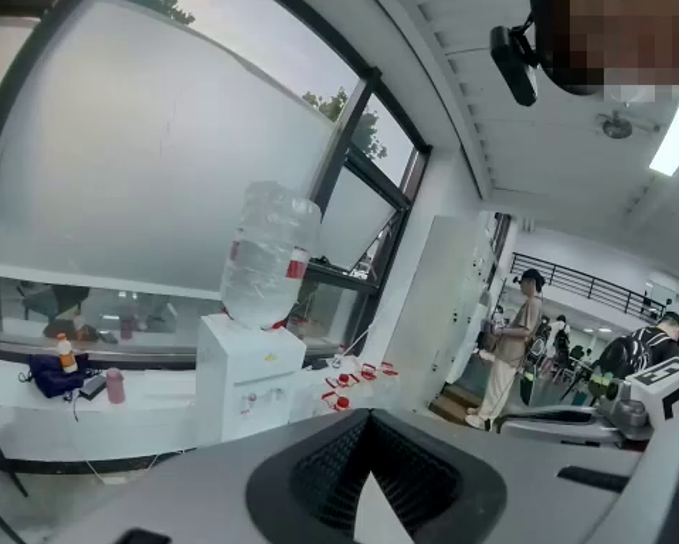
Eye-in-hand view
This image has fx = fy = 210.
What's the distance from my viewpoint to the dispenser near (253, 373)?
A. 0.59 meters
B. 1.15 meters
A. 0.59 meters

What's the depth to the spot at pixel (452, 310)?
A. 2.54 meters
B. 0.46 meters
C. 0.82 meters
D. 1.44 meters
D. 1.44 meters

From where this photo was taken, how far away is the spot at pixel (349, 122)?
A. 1.28 meters
B. 0.73 meters
A. 1.28 meters

distance camera the spot at pixel (352, 203)
A. 1.65 meters
B. 3.01 meters
A. 1.65 meters

Depth reading at the spot at pixel (298, 186)?
A. 0.74 meters
B. 1.28 meters
C. 0.42 meters
B. 1.28 meters

What is the depth value of the spot at pixel (389, 381)?
A. 1.42 meters
B. 0.80 meters
A. 1.42 meters

How far is the spot at pixel (418, 121) from me, looking through this camera?
A. 3.22 meters
B. 0.93 meters
C. 1.73 meters
C. 1.73 meters

